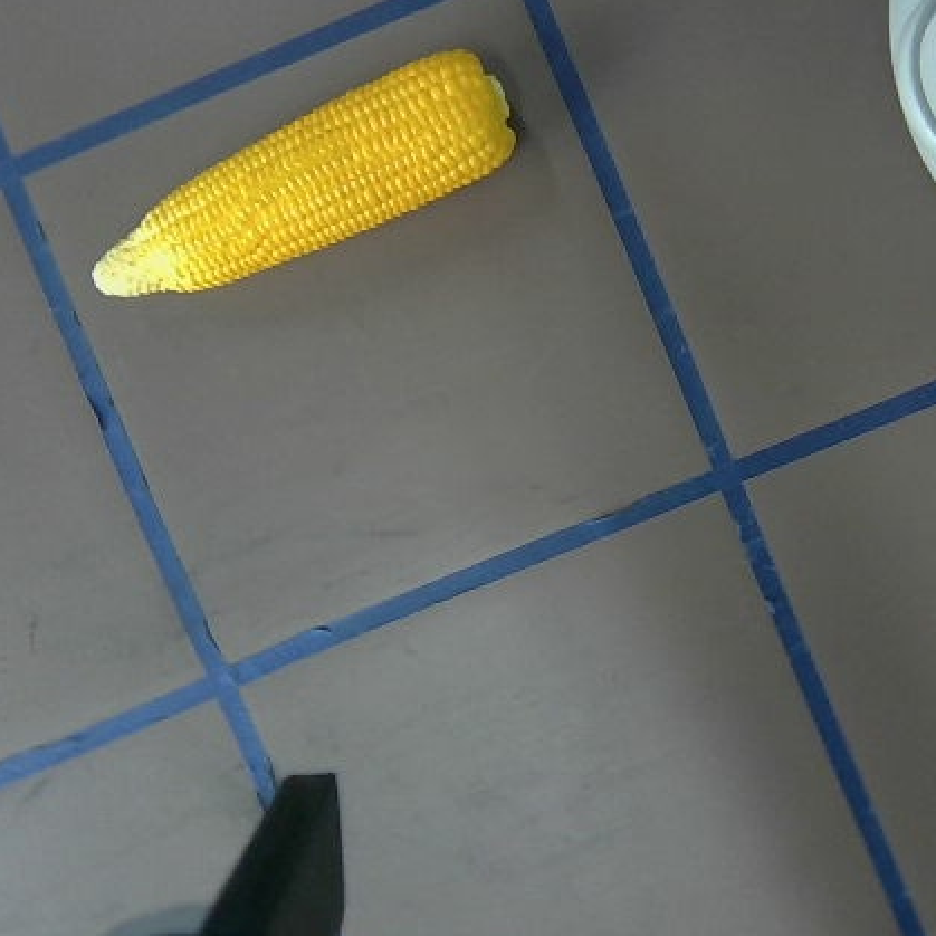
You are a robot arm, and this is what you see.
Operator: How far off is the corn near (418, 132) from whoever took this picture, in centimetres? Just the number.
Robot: 39.7
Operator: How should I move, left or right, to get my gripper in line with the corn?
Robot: left
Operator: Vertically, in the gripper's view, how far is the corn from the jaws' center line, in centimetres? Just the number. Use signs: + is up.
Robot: 14.3
